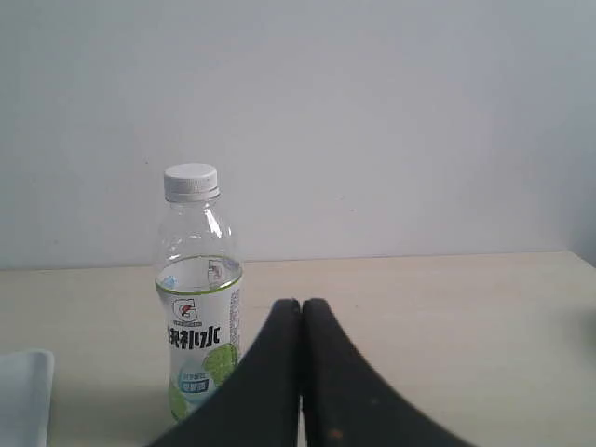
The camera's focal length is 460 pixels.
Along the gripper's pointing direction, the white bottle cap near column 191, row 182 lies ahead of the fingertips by 0.226 metres.
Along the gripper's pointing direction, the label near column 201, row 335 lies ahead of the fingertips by 0.203 metres.
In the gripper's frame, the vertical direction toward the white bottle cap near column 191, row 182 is down.
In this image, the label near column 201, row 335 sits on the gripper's left.
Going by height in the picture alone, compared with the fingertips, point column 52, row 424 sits lower.
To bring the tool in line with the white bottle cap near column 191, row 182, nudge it left.
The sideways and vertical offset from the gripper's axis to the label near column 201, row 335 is 0.074 metres to the left and 0.149 metres down.
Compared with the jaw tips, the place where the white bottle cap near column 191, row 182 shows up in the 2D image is higher.
